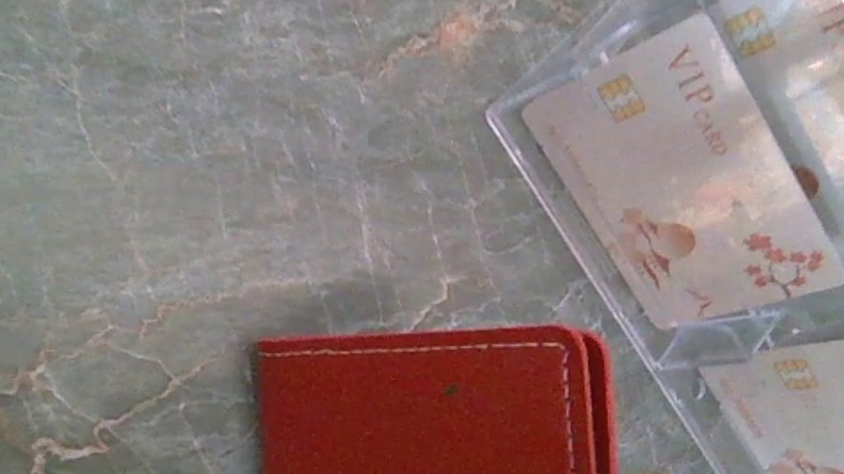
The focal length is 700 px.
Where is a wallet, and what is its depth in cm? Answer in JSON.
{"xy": [441, 471], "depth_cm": 12.5}
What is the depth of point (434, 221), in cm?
19.1
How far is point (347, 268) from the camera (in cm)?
17.7
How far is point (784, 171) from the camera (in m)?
0.180
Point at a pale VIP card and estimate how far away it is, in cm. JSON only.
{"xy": [663, 148], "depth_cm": 19.1}
